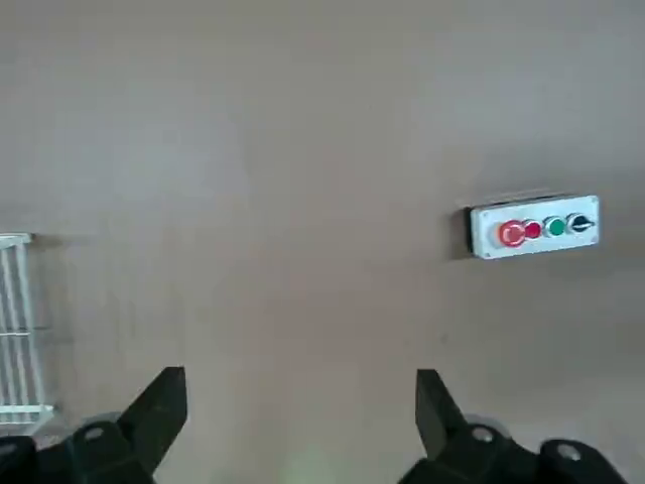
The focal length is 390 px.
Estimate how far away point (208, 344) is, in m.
0.646
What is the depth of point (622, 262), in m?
0.634
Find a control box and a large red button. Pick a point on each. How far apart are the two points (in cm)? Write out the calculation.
Control box: at (549, 224), depth ≈ 54.3 cm
Large red button: at (511, 232), depth ≈ 53.5 cm
Gap across the image ≈ 5.9 cm
Depth gap = 54.3 - 53.5 = 0.8 cm
Total distance = √(gap across the image² + depth gap²) = √(5.9² + 0.8²) = 6.0 cm
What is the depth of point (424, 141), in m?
0.595
